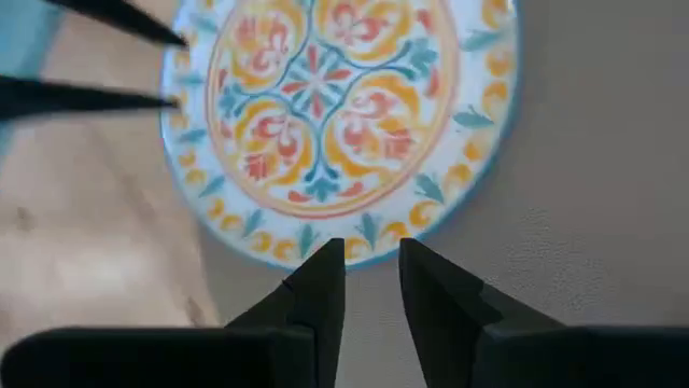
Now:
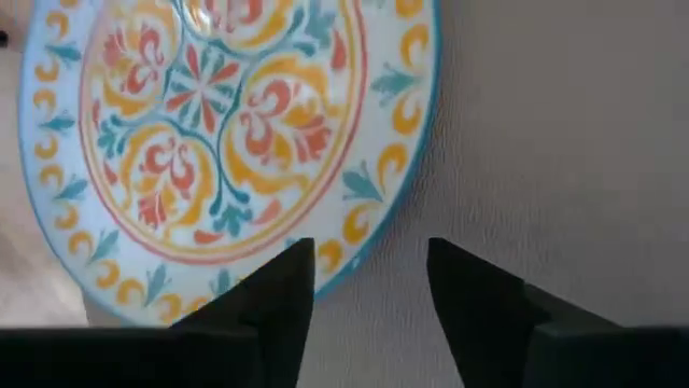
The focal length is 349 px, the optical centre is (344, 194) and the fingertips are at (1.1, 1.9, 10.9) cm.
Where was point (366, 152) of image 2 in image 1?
[438, 165]
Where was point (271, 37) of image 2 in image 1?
[382, 57]
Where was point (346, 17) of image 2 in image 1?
[445, 58]
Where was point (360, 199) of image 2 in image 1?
[427, 198]
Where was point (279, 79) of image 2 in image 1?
[381, 92]
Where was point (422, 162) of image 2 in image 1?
[482, 185]
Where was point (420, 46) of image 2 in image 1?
[499, 99]
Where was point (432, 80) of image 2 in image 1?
[501, 127]
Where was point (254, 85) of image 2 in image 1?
[360, 91]
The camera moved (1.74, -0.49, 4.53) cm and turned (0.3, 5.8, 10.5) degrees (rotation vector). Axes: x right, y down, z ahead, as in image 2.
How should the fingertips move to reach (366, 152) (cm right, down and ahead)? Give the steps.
Same point in image 1: (438, 165)
Lens distortion: small, but the shift is too small to rely on once the turn is undone
Estimated depth ≈ 12.5 cm
Right of the camera = (x - centre x) · depth / focal length = (366 - 344) · 12.5 / 349 = 0.8 cm
Down from the camera = (y - centre y) · depth / focal length = (152 - 194) · 12.5 / 349 = -1.5 cm
Offset = (right, down, depth) - fingertips = (0.8, -1.5, 12.5) - (1.1, 1.9, 10.9) = (-0.3, -3.4, 1.6) cm
Between the fingers? no
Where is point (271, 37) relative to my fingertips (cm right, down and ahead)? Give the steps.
Same point in image 1: (382, 57)
Lens distortion: small
With the camera's turn undone = (382, 57) rotated by (-0.3, -5.8, -10.5) degrees = (321, 58)
Shift in x = 321 - 271 = 50 px
Pixels from centre = 321 - 344 = -23 px
Depth = (focal length · move right - pixels from centre · move ahead) / shift = (349 · 1.74 - (-23) · 4.53) / 50 = (607.26 - (-104.19)) / 50 = 711.45 / 50 = 14.2 cm
Right of the camera = (x - centre x) · depth / focal length = (271 - 344) · 14.2 / 349 = -3.0 cm
Down from the camera = (y - centre y) · depth / focal length = (37 - 194) · 14.2 / 349 = -6.4 cm
Offset = (right, down, depth) - fingertips = (-3.0, -6.4, 14.2) - (1.1, 1.9, 10.9) = (-4.1, -8.3, 3.3) cm
Between the fingers? no
